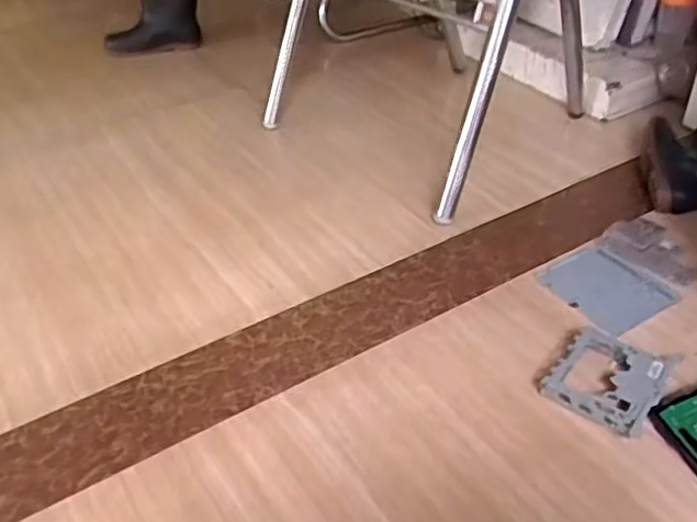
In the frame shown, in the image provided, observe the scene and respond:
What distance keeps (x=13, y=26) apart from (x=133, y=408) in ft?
5.39

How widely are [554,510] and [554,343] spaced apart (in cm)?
26.6

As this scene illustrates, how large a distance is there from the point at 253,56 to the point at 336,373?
1.17 m

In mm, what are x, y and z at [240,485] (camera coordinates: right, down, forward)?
(-133, 277, 907)

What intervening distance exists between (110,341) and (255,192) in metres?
0.46

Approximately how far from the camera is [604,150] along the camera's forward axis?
1.54 meters

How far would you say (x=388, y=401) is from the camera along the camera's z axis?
1.01 meters

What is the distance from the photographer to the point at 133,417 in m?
1.00

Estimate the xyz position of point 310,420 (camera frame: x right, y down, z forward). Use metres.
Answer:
(-0.052, 0.216, 0.989)

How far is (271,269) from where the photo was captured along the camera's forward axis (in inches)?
48.77

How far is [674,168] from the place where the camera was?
1.26 metres

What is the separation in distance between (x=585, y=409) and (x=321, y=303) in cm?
43.3

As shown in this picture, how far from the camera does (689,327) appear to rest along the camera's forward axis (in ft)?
3.51

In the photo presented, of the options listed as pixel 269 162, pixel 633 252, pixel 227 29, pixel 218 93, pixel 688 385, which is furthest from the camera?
pixel 227 29

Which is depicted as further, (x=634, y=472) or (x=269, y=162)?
(x=269, y=162)

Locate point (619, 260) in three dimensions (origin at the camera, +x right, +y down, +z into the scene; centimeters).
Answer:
(44.7, -0.1, 119.8)

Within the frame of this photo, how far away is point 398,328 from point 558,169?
640 mm

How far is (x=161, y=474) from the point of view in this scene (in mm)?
928

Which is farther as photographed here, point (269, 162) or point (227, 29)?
point (227, 29)

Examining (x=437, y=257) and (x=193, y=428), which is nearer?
(x=193, y=428)

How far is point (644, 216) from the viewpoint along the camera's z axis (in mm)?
1267

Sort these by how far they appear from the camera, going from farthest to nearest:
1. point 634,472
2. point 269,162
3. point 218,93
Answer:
point 218,93 > point 269,162 > point 634,472

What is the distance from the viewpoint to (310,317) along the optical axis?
3.744ft
